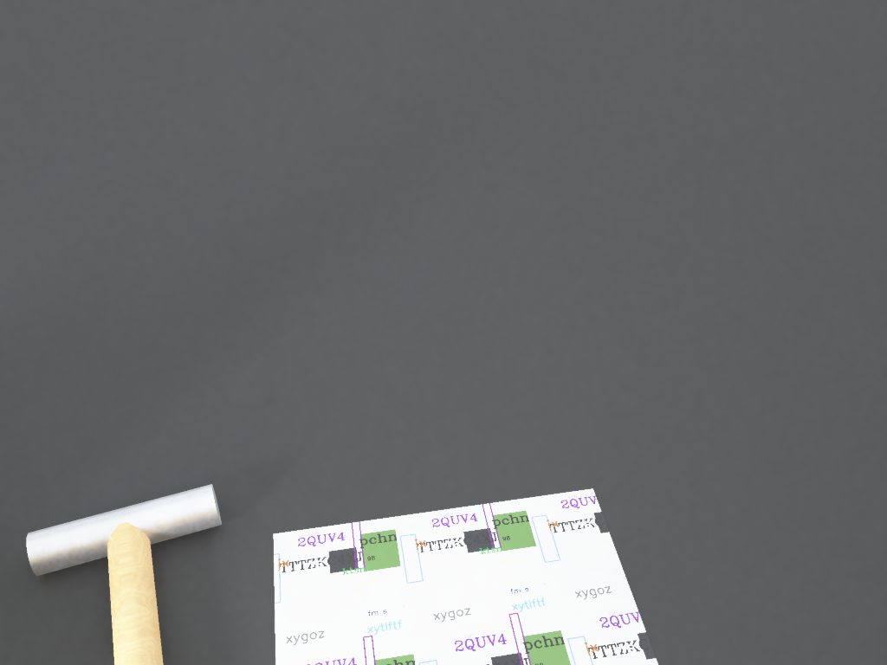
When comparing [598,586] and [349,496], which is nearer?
[598,586]

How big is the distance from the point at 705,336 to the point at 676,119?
1.199 feet

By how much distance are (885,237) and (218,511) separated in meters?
0.625

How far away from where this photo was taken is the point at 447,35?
1129mm

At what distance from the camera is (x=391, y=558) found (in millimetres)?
528

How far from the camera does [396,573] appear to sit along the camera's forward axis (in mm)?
520

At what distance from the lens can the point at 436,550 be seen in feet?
1.748

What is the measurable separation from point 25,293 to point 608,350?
0.492 meters

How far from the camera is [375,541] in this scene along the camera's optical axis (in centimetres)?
53.8

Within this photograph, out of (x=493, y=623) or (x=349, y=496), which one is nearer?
(x=493, y=623)

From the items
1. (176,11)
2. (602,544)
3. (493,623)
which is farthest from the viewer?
(176,11)

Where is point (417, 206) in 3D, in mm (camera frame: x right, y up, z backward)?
(-25, 121, -824)

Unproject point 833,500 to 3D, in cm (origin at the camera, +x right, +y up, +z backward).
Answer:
(25.5, -11.0, -55.8)

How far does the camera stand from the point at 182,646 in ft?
1.597

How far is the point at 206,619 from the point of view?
499 millimetres

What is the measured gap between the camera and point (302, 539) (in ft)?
1.770

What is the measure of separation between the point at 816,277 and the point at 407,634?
47.3 centimetres

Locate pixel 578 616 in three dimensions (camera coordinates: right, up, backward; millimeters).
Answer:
(78, -166, -498)

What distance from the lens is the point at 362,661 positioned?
0.479m

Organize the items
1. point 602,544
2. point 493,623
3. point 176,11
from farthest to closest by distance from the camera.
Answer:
1. point 176,11
2. point 602,544
3. point 493,623

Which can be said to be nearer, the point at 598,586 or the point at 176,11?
the point at 598,586

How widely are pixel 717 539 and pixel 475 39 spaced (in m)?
0.788

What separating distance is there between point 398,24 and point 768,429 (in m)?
0.793
